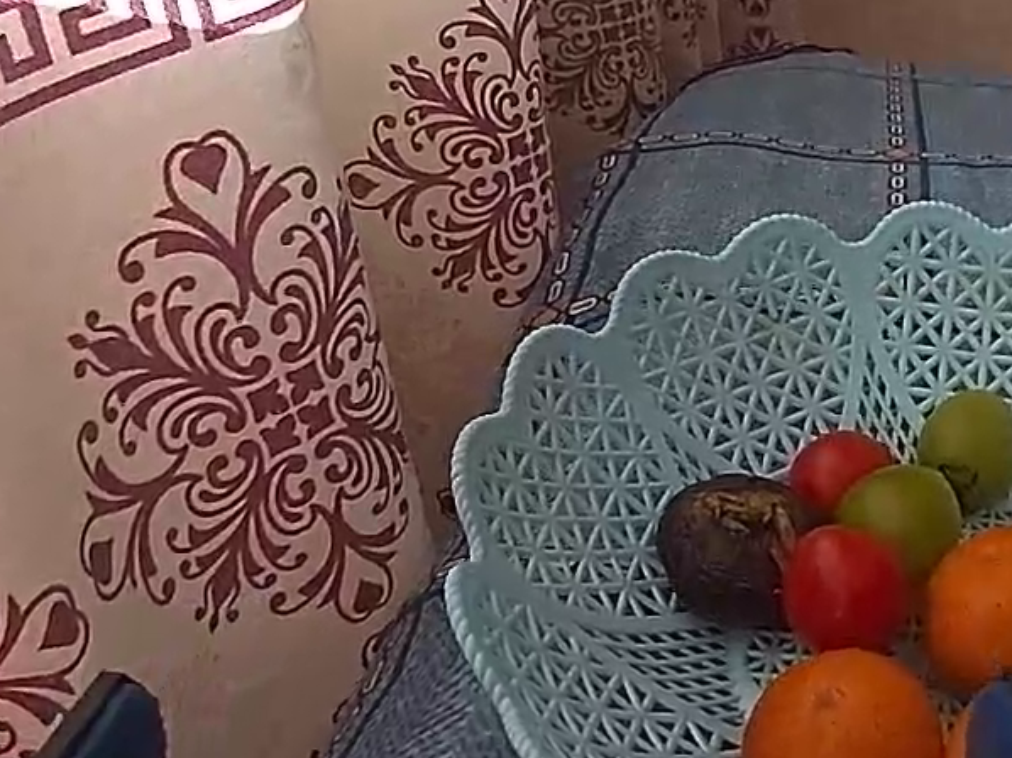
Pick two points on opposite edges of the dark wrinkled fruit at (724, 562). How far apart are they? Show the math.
Actual size ≈ 3.3 cm
Opposite edges: (709, 617), (750, 475)
Size in pixels = √((750 - 709)² + (617 - 475)²) = 148 px
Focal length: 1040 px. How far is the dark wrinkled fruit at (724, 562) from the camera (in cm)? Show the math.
Depth = focal length × actual size / size in pixels = 1040 × 3.3 / 148 = 23.2 cm
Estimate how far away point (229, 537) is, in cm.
26.0
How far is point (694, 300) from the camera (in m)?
0.268
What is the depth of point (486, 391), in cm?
42.0
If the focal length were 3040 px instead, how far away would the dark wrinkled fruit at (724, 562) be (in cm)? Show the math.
Depth = focal length × actual size / size in pixels = 3040 × 3.3 / 148 = 67.8 cm
